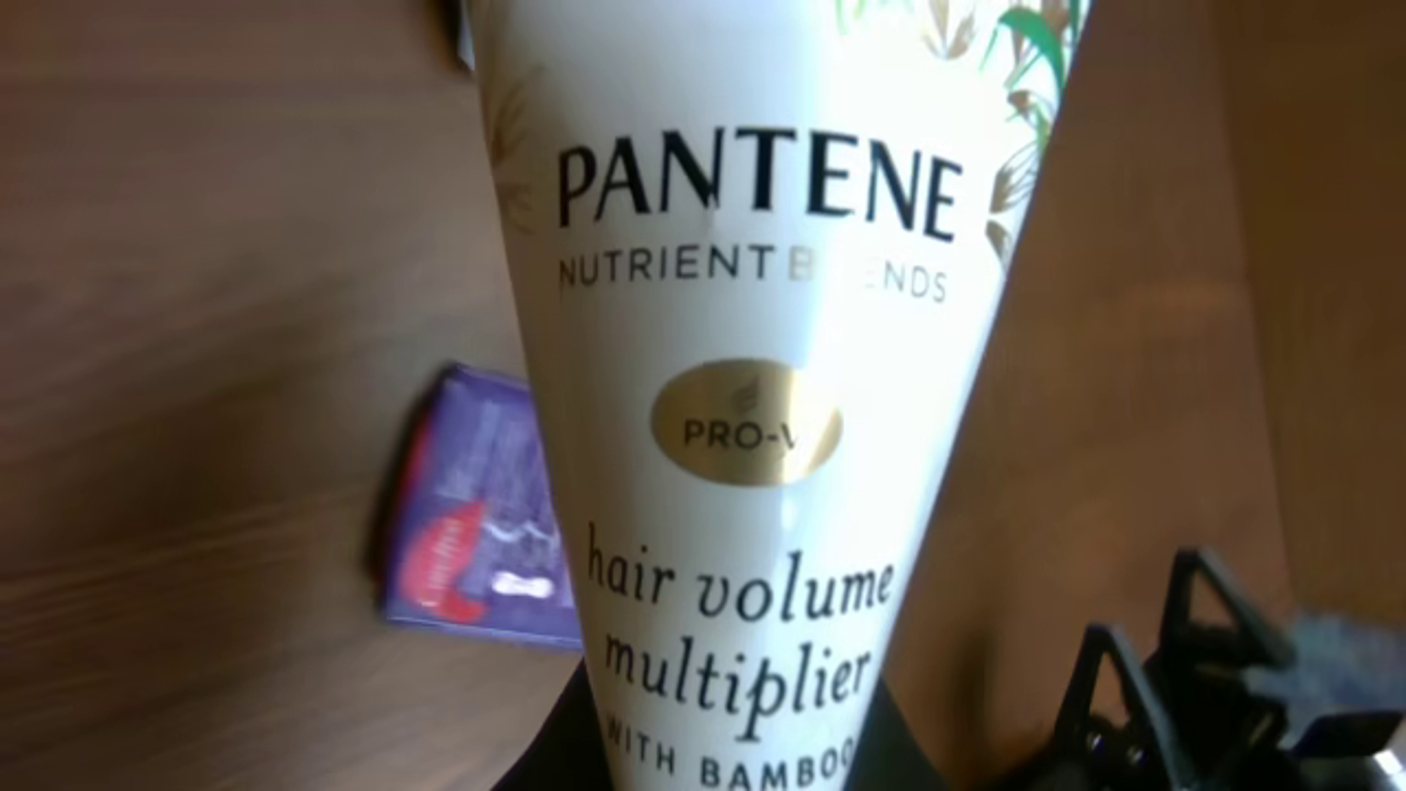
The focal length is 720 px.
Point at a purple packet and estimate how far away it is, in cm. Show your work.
Location: (475, 578)
Opposite edges: (480, 635), (514, 380)
Span in pixels = √((514 − 480)² + (635 − 380)²) = 257 px
Real span ≈ 12.6 cm
Distance from the camera = focal length × real span ÷ span in pixels = 720 × 12.6 ÷ 257 = 35.3 cm
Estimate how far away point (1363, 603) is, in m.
0.81
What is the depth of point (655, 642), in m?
0.06
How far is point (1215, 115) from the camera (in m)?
0.80
